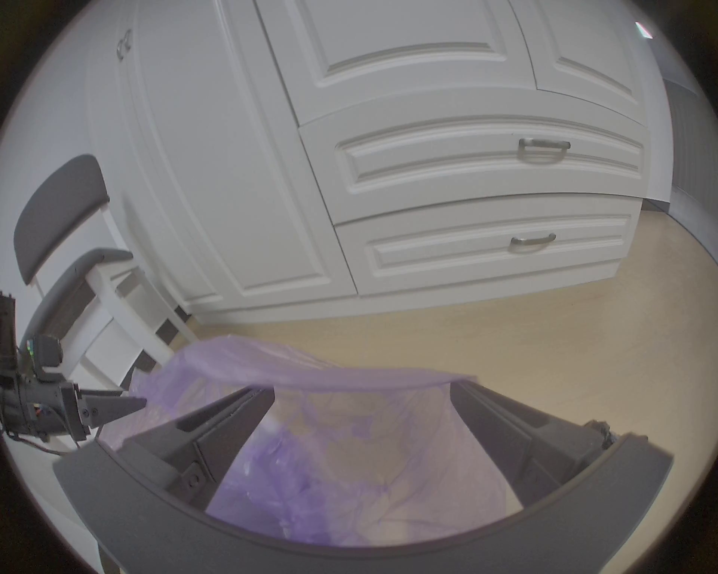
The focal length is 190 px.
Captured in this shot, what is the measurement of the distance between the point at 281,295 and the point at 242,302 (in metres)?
0.17

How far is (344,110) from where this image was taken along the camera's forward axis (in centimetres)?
23.0

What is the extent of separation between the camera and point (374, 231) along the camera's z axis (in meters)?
0.36

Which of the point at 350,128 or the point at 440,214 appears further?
the point at 440,214

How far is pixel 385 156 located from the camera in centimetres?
26.9

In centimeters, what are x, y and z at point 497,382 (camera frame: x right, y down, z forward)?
(25.8, 17.4, 28.8)

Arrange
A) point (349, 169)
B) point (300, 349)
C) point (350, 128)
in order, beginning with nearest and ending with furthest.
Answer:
point (350, 128) → point (349, 169) → point (300, 349)

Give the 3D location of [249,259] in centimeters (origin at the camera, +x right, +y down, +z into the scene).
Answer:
(-27.6, -7.2, 44.8)

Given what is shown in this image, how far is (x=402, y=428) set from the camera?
0.27 m

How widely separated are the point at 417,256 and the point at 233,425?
0.39 metres

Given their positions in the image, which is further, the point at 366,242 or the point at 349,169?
the point at 366,242

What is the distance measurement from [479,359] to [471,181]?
330mm

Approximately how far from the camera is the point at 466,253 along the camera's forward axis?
1.189ft

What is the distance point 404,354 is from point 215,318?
0.74 meters

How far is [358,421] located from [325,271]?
315 mm

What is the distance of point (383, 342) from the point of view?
0.44 m

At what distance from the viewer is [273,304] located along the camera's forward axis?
555 mm

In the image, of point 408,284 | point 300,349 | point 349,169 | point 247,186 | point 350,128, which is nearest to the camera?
point 350,128

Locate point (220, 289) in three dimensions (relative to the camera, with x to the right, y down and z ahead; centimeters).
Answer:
(-44.4, 0.5, 54.2)

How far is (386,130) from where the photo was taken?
0.795ft

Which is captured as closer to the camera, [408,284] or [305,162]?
[305,162]

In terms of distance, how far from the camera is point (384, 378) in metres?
0.37

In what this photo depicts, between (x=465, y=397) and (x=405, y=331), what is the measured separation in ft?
1.24
